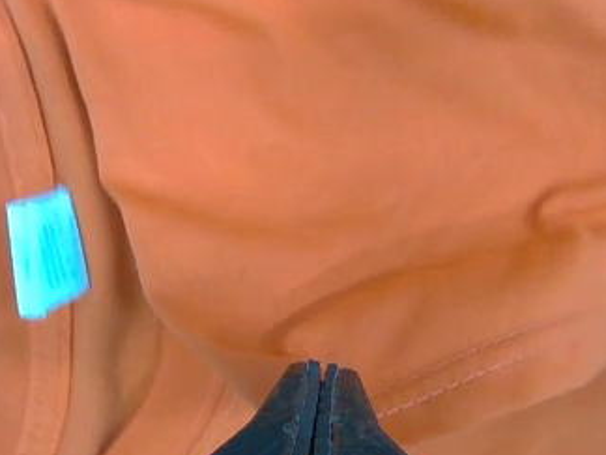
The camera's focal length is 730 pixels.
**What is the distance between the camera and the point at x=371, y=279, in inches? A rough figure will do. Format: JSON**
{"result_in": 8}

**So how far away from us is the white neck label @ x=45, y=253 in this picture, in inches? A rough figure will do. Format: JSON**
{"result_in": 7}

**Estimate depth: the orange cloth @ x=498, y=120. I need it in inches. A rough figure will do. Format: JSON**
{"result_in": 8}

**The point at x=558, y=233 is how far from the camera, in inches? A rough figure will do. Format: JSON**
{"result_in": 8}

